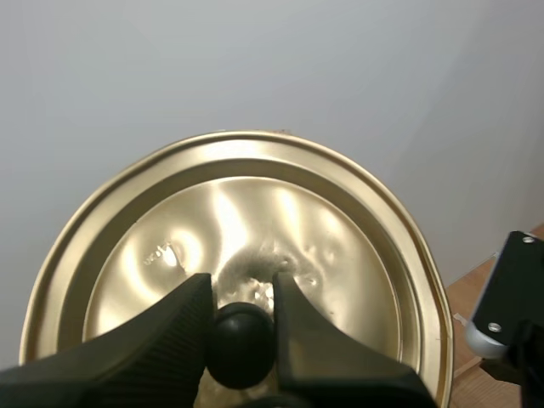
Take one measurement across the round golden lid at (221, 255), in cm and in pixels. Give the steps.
Physical size ≈ 15.8 cm
Opposite edges: (58, 238), (440, 278)
Size in pixels = √((440 − 58)² + (278 − 238)²) = 384 px
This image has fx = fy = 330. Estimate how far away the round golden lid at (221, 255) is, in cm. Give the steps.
Distance from the camera = focal length × physical size / size in pixels = 330 × 15.8 / 384 = 13.6 cm
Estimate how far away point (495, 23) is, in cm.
46.1
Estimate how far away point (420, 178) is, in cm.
53.1
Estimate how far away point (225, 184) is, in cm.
15.3
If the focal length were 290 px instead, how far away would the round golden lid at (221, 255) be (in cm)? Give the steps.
Distance from the camera = focal length × physical size / size in pixels = 290 × 15.8 / 384 = 11.9 cm
